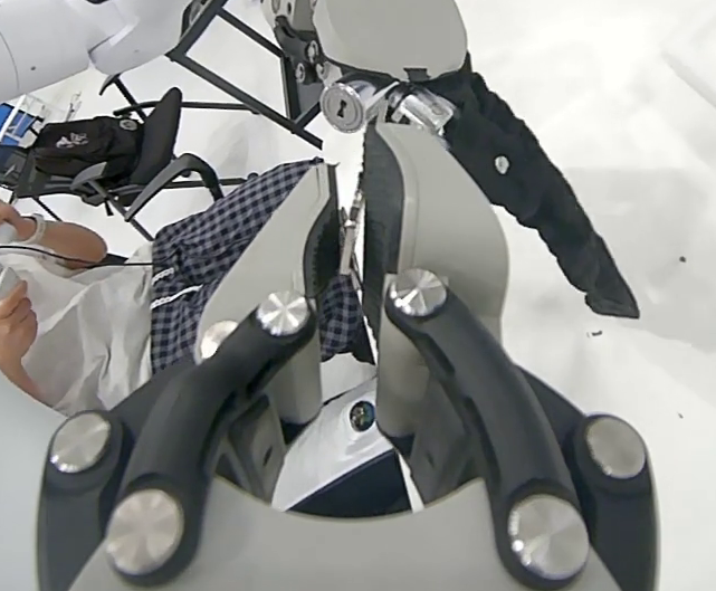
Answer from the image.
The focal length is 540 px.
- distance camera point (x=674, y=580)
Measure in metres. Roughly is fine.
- Approx. 0.35 m
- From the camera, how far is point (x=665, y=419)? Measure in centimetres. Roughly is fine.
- Approx. 37 cm
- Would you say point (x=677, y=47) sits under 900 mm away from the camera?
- Yes
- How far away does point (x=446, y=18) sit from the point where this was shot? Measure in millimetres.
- Approx. 182 mm
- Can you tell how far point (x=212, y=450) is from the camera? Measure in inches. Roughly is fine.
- Approx. 3 in
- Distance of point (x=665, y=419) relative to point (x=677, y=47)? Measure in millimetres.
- Approx. 276 mm
